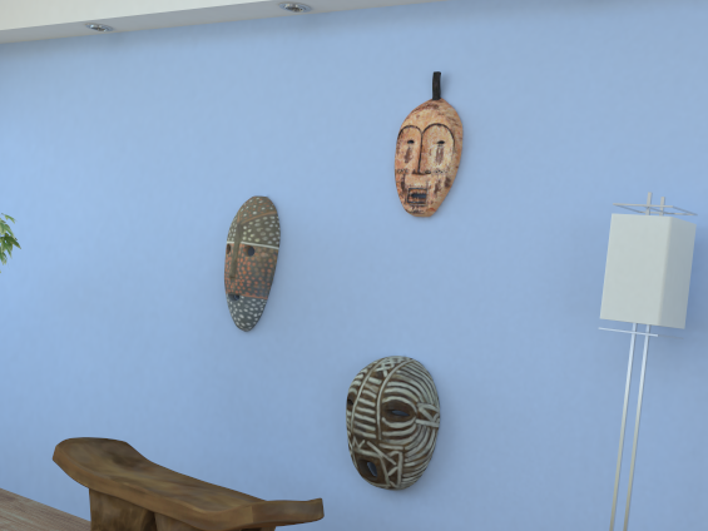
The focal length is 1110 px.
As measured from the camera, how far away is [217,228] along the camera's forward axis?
4.53 m

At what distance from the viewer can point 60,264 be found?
517cm

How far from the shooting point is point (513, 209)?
368cm

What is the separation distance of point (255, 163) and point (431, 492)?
150 cm

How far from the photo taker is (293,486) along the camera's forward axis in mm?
4147

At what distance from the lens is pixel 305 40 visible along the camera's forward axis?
14.2 feet

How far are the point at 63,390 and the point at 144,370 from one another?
0.57m

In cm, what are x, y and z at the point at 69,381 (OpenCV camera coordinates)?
(-130, 53, 504)

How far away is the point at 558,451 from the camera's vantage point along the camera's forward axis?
350cm

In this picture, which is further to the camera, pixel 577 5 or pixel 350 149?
pixel 350 149

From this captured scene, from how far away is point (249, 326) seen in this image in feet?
14.2

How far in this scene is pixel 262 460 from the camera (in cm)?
426

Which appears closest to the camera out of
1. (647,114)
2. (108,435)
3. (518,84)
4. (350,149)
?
(647,114)

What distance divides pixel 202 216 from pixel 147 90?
71cm

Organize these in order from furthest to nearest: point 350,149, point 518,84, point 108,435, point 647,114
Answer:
1. point 108,435
2. point 350,149
3. point 518,84
4. point 647,114

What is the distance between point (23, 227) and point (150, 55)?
114 centimetres

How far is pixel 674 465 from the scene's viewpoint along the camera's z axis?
3263 mm

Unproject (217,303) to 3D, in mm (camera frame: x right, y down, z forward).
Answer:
(-555, 155, 4494)

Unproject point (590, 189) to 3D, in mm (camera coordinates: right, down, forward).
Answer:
(739, -237, 3511)

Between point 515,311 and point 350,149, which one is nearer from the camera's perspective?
point 515,311

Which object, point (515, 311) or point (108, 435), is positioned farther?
point (108, 435)

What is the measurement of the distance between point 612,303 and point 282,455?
1562 mm

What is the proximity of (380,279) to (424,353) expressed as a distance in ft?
1.07
